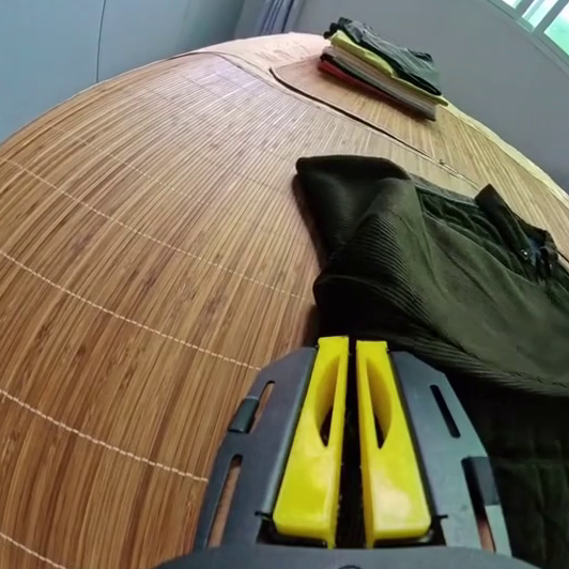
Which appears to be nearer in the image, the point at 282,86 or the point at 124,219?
the point at 124,219

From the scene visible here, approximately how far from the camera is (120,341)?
16.2 cm

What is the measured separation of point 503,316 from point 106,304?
1.127 feet

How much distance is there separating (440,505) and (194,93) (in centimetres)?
45.5

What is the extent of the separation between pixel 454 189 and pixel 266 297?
389 mm

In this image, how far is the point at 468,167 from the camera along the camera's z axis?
548mm

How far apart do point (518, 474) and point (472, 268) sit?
207mm

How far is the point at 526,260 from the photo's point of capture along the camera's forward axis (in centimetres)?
34.3

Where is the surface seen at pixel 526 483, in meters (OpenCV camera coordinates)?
(0.184, 0.149, 0.146)

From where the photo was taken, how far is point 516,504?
0.440ft

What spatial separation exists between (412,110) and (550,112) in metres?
1.698

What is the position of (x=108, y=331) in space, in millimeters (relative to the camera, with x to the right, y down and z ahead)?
(-104, 22, 163)

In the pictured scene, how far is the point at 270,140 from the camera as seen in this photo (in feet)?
1.125

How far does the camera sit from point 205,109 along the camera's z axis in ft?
1.111

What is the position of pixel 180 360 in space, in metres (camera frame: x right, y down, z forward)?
(-0.061, 0.041, 0.167)

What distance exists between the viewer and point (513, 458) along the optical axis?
15.8 cm

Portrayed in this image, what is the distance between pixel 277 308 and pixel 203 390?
0.076 m

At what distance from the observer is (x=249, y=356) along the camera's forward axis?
18.1 cm

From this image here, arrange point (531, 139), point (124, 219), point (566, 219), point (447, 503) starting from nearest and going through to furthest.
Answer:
point (447, 503) < point (124, 219) < point (566, 219) < point (531, 139)

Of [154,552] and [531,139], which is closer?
[154,552]

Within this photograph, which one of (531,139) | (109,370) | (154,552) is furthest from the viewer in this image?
(531,139)

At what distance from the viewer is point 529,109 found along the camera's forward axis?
139.6cm

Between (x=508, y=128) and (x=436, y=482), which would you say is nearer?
(x=436, y=482)
